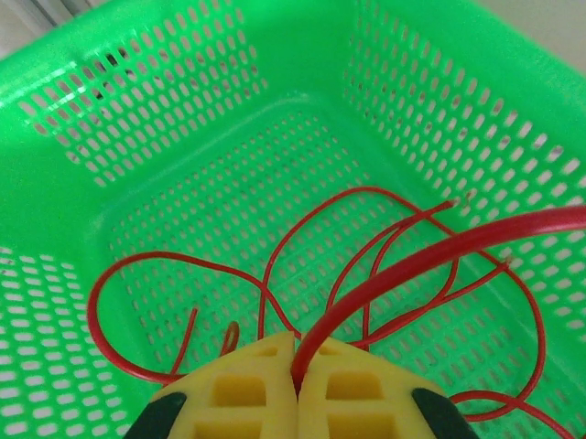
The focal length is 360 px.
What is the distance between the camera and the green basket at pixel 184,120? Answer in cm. approximately 23.8 cm
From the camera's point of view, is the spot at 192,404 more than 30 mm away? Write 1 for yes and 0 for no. 1
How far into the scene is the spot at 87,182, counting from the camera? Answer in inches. approximately 9.0 in
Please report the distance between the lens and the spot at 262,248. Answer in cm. approximately 21.9 cm
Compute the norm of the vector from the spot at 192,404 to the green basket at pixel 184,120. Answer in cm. approximately 21.0 cm
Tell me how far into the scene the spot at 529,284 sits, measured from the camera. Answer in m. approximately 0.178 m
